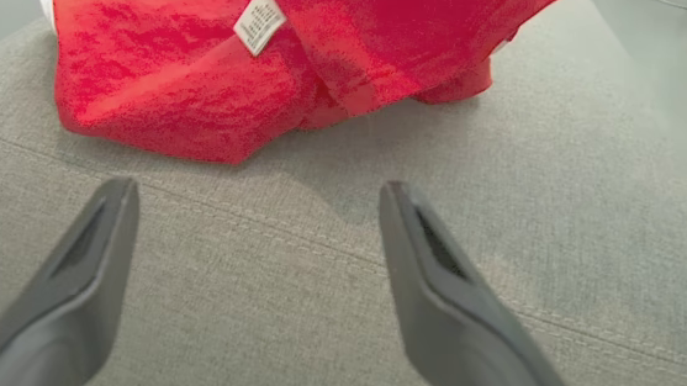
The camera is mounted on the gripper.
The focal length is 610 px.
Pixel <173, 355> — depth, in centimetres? I'd estimate 30.9 centimetres.
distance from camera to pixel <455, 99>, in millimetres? It's 394 millimetres away.
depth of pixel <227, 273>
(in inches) Its depth is about 11.8 inches.
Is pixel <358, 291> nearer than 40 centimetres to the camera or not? yes
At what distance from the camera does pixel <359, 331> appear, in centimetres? 29.9 centimetres, roughly.
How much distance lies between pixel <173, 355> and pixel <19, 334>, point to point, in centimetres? It's about 25.4 centimetres.
